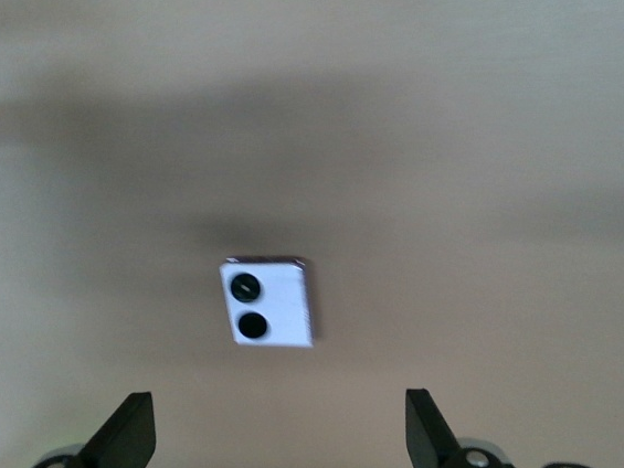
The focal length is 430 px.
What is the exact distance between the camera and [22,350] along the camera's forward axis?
1.615 feet

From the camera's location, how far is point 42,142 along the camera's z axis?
1.255ft

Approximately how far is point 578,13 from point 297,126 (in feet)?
0.646

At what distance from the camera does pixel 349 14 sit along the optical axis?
297 mm

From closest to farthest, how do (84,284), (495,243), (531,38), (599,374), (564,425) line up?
(531,38) → (495,243) → (599,374) → (564,425) → (84,284)

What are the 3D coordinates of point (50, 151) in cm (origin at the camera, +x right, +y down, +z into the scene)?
(-23.8, -7.5, 38.4)

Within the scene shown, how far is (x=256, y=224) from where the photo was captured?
371 millimetres

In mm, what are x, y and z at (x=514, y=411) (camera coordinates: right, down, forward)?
(186, 163, 388)

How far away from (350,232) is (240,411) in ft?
0.809

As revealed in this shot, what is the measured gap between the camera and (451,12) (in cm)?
28.4

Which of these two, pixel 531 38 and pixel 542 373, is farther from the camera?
pixel 542 373

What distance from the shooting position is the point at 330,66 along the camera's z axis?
0.312 m

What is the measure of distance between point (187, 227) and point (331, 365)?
0.189m

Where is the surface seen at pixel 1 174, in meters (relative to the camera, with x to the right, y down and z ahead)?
(-0.297, -0.056, 0.404)

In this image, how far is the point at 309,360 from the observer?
0.415m

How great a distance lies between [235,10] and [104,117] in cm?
14.6

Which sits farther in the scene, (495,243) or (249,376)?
(249,376)

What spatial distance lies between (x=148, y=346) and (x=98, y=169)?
0.627 feet

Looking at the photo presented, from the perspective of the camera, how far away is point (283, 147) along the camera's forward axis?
1.118ft

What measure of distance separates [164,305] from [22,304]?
17.5 centimetres

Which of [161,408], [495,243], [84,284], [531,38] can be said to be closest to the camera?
[531,38]

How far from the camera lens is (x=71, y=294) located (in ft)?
1.456
